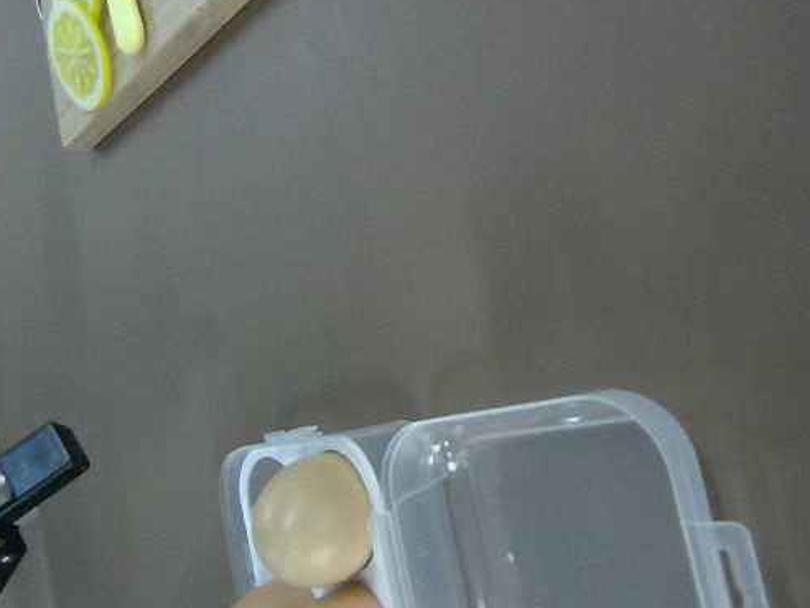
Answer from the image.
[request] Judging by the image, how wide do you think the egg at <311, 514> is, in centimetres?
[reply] Roughly 4.0 cm.
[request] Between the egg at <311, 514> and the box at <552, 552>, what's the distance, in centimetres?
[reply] They're about 7.8 cm apart.
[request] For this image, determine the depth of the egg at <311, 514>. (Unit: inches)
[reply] The camera is 9.7 in from the egg at <311, 514>.
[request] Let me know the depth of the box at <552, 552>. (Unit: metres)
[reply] It's about 0.242 m away.
